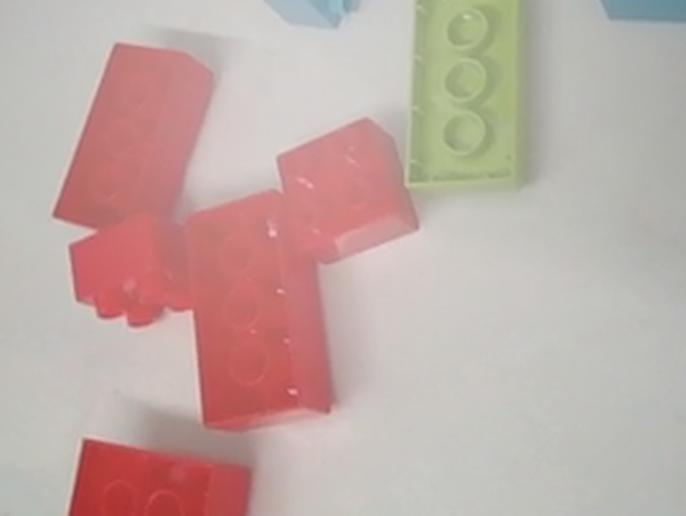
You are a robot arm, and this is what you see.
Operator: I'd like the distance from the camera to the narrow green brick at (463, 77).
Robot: That's 0.290 meters.
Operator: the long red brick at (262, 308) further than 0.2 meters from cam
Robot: Yes
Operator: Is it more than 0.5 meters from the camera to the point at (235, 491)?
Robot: No
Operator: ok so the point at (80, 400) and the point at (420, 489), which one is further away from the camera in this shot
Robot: the point at (80, 400)
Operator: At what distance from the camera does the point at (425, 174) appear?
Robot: Around 0.286 meters.
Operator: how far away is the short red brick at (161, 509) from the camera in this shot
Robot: Approximately 0.285 meters.
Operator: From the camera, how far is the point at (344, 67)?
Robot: The camera is 0.316 meters from the point at (344, 67).
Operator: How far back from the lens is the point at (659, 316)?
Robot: I'd estimate 0.261 meters.
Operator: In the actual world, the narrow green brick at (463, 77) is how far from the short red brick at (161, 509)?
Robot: Estimated: 0.150 meters.
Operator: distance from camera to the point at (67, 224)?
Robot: It's 0.349 meters away.
